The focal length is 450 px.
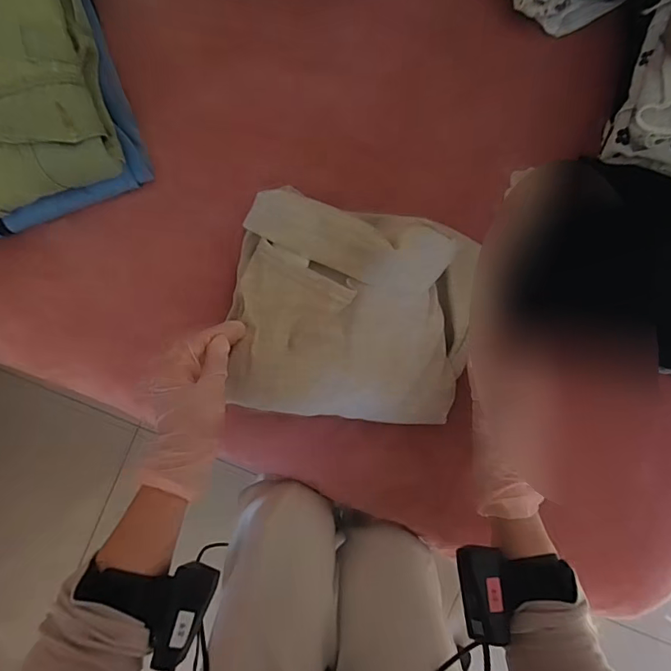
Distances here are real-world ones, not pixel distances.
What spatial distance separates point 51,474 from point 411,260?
1259 mm

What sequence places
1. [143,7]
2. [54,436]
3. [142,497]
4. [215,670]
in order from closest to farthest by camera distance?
[142,497]
[215,670]
[143,7]
[54,436]

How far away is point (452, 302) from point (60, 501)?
1268 mm

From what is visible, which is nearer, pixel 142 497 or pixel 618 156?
pixel 142 497

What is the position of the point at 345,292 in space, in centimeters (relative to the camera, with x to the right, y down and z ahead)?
(1.0, -4.3, 44.8)

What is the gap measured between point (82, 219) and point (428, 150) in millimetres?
398

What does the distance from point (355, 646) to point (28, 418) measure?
45.10 inches

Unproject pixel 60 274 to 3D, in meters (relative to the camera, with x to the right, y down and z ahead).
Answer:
(-0.304, -0.067, 0.496)

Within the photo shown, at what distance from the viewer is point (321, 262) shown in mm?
451

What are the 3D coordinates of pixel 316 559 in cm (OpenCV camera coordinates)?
(-2.1, 24.5, 49.0)

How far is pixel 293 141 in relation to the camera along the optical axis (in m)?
0.52

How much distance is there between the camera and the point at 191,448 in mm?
362

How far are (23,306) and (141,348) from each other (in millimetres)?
131

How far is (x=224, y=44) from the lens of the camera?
0.49 metres

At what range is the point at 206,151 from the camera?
50.5cm

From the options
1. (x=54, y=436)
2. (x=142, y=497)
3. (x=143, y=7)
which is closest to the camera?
(x=142, y=497)

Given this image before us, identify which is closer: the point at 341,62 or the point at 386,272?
the point at 386,272

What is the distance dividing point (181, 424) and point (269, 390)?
0.374 ft

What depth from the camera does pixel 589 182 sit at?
19.50 inches

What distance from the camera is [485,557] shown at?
14.49 inches

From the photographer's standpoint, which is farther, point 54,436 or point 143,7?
point 54,436

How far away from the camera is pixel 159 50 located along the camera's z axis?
1.566ft

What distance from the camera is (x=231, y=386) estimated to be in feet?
1.50
